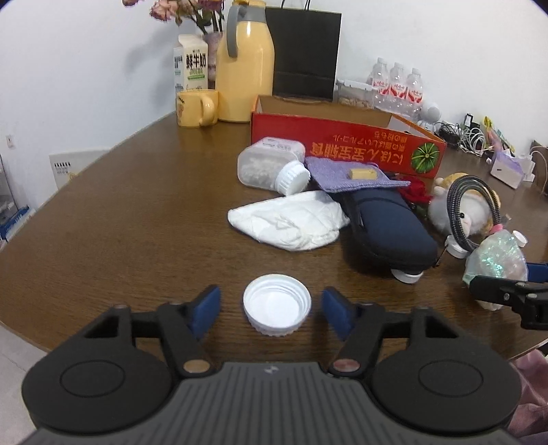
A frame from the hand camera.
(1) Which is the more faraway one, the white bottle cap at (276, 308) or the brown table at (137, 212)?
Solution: the brown table
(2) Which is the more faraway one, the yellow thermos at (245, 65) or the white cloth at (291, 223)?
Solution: the yellow thermos
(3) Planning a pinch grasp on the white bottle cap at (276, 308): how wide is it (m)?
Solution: ~0.042 m
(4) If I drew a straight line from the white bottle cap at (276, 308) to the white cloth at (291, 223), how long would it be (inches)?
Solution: ~3.6 in
